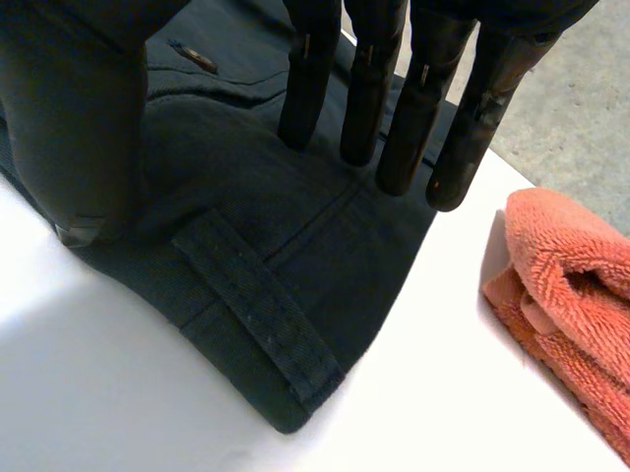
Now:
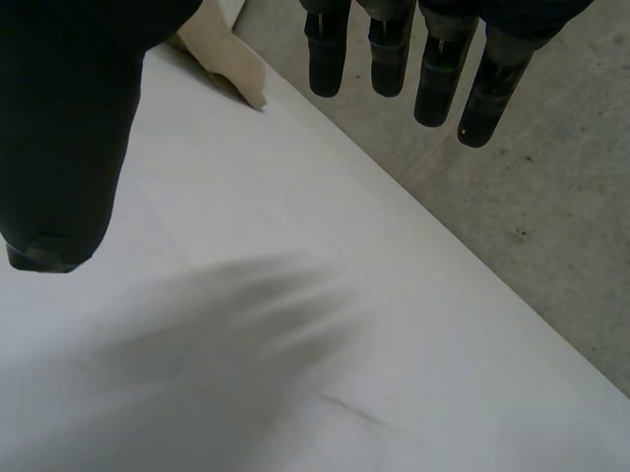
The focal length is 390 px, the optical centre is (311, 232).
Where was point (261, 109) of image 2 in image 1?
out of view
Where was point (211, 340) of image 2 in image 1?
out of view
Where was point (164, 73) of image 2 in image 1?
out of view
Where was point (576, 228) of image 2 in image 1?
out of view
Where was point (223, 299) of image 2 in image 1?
out of view
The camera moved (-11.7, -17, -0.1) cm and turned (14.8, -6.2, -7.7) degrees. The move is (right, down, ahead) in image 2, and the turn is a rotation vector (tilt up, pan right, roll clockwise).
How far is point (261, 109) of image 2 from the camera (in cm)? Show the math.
In image 1: out of view, so can't triangulate
Estimated depth ≈ 55.4 cm
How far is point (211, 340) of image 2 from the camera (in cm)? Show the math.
In image 1: out of view, so can't triangulate
Estimated depth ≈ 19.9 cm
